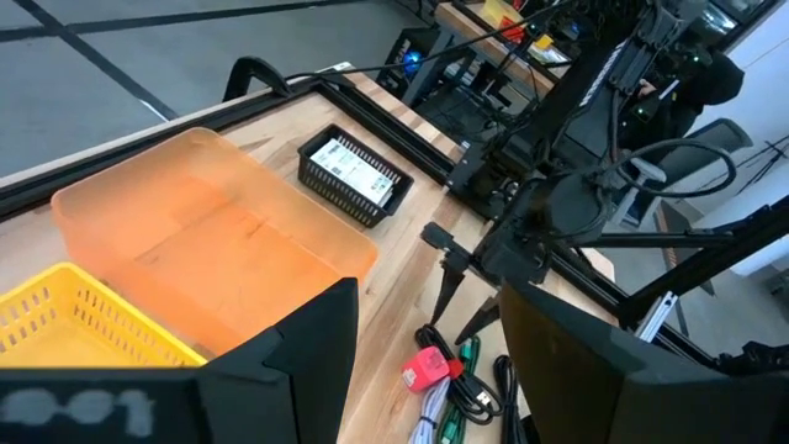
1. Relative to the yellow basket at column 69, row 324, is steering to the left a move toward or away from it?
Toward.
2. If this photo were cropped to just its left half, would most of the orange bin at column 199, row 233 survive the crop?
Yes.
